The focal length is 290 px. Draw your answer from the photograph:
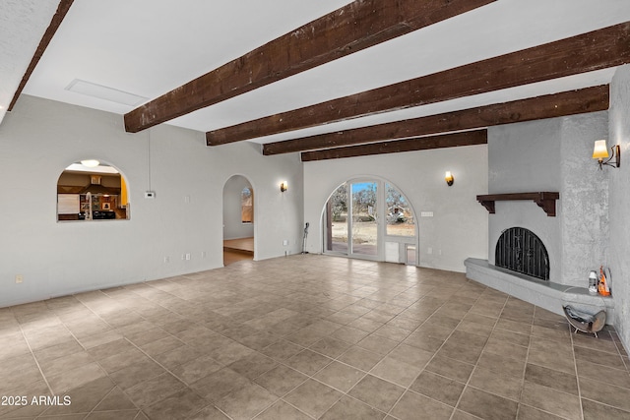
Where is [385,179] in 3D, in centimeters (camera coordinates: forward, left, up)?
(757, -181, 78)

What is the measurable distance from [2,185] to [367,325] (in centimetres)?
543

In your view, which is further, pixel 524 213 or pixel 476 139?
pixel 476 139

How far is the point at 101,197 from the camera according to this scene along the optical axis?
970cm

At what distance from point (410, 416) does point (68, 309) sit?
4.72 m

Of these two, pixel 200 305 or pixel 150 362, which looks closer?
pixel 150 362

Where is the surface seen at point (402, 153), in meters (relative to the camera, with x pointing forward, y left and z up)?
(7.29, -2.15, 1.39)

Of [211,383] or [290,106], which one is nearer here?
[211,383]

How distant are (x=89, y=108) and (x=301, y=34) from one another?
4.41 meters

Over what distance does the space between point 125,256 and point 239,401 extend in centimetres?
438

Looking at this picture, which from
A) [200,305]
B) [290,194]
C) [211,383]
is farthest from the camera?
[290,194]

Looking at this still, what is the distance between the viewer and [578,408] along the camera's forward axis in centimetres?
216

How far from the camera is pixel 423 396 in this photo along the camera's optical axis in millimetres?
2289

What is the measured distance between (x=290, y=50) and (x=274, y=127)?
2733mm

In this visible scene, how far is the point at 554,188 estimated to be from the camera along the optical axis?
14.3ft

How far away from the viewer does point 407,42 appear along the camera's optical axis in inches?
112

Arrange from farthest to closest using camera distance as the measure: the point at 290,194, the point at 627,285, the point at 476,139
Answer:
the point at 290,194, the point at 476,139, the point at 627,285

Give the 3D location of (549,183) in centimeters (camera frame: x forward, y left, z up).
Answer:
(444, -354, 40)

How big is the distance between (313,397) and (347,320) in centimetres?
159

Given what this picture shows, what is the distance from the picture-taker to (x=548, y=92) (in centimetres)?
409

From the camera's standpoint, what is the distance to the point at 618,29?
2.63m

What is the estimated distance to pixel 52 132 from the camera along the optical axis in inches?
181

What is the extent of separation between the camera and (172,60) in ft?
10.6
